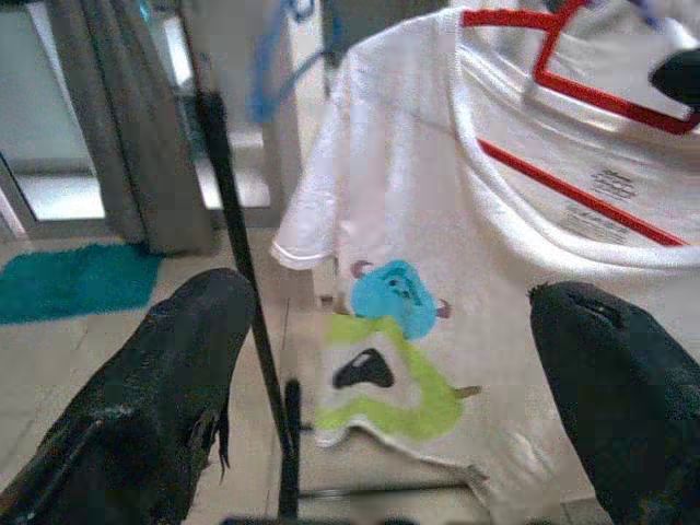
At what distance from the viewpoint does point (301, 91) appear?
2.963 ft

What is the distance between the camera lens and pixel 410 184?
0.370 meters

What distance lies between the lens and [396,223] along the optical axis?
15.81 inches

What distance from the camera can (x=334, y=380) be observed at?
590 mm

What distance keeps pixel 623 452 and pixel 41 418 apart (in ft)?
4.080

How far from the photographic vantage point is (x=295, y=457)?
89.1 centimetres

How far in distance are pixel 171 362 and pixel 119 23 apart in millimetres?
1224

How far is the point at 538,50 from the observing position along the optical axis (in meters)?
0.265

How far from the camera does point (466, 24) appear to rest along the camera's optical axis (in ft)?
0.888

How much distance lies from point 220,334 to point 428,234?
0.326 meters

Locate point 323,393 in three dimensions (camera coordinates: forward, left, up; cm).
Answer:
(62.8, 4.4, -18.3)

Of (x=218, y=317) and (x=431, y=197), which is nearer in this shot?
(x=218, y=317)

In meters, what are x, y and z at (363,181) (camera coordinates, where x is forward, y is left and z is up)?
(0.390, -0.008, 0.073)

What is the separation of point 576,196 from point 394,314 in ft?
0.782

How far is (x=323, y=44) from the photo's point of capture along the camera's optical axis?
0.892 m

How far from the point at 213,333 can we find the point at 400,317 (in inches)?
16.29

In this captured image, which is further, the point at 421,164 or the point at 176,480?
the point at 421,164

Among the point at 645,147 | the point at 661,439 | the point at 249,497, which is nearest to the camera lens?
the point at 661,439

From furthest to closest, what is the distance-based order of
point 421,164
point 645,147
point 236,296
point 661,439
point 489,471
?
1. point 489,471
2. point 421,164
3. point 645,147
4. point 236,296
5. point 661,439

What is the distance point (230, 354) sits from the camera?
0.286ft

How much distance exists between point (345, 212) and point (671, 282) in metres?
0.259

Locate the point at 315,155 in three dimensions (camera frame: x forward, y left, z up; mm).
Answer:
(385, 33, 94)
